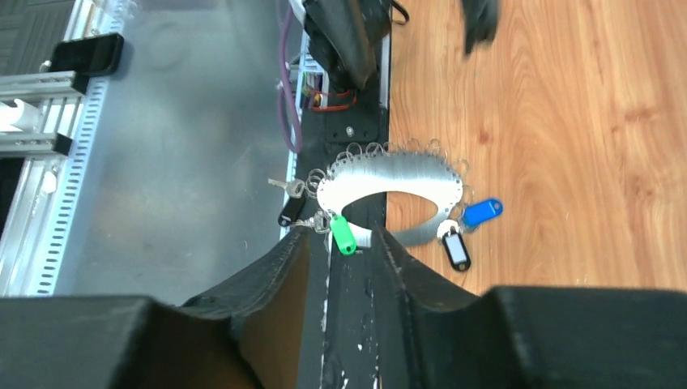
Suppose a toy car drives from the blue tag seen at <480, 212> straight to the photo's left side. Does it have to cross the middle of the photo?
yes
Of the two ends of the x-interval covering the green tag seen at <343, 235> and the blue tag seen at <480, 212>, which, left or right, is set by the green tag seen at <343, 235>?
left
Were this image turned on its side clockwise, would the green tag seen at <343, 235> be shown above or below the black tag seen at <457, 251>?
above
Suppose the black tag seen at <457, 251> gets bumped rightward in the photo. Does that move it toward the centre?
no
